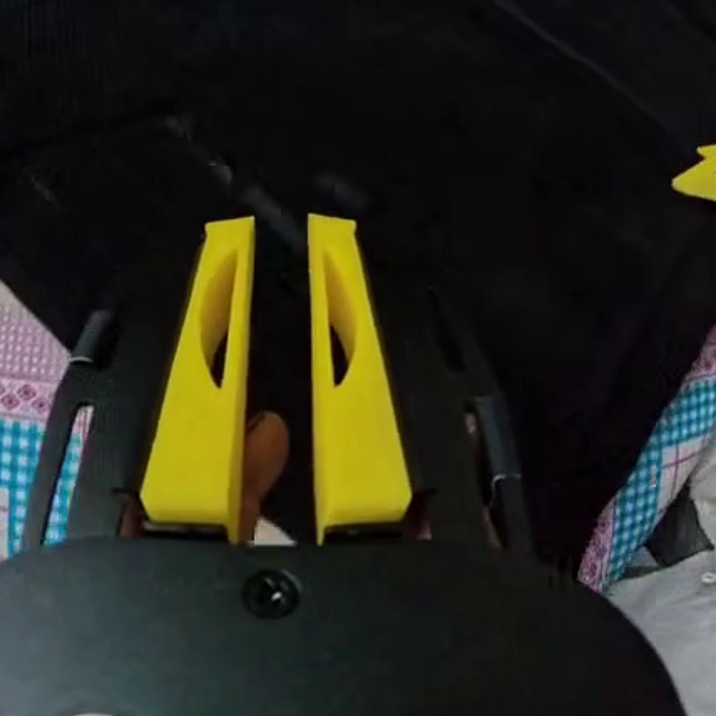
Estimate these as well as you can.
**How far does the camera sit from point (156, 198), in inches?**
6.9 inches

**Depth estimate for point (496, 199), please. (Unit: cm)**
20.3 centimeters

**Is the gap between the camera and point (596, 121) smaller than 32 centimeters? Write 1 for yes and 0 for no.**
1

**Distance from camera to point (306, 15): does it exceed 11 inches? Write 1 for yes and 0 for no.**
0

